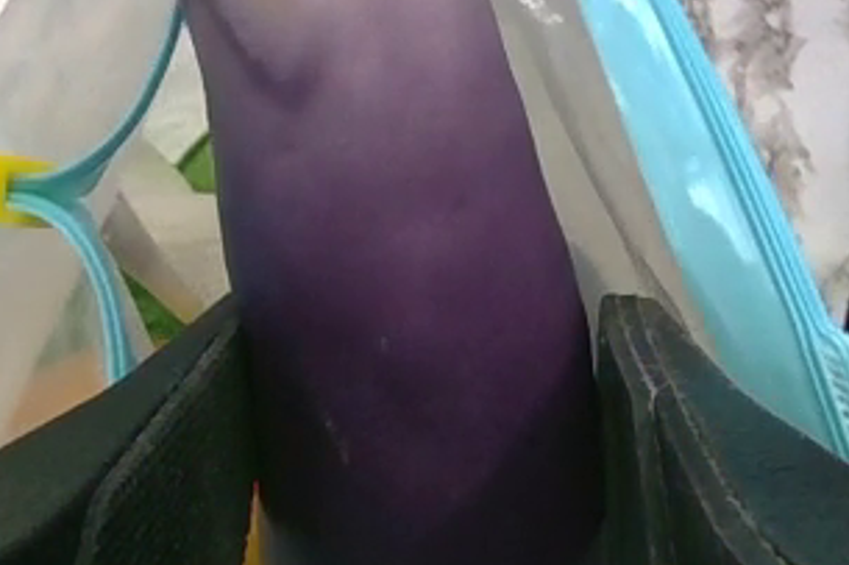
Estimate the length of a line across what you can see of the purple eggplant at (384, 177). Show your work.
Real size: about 3.4 cm
Opposite edges: (222, 200), (536, 156)
Size in the image = sqrt((536 - 222)^2 + (200 - 156)^2) = 317 px
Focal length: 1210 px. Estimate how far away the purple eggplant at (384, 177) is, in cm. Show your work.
Distance = focal length * real size / size in the image = 1210 * 3.4 / 317 = 13.0 cm
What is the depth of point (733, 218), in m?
0.134
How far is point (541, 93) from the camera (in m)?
0.135
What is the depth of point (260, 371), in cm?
13.0
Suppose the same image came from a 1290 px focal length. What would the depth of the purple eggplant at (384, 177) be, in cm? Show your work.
Distance = focal length * real size / size in the image = 1290 * 3.4 / 317 = 13.8 cm
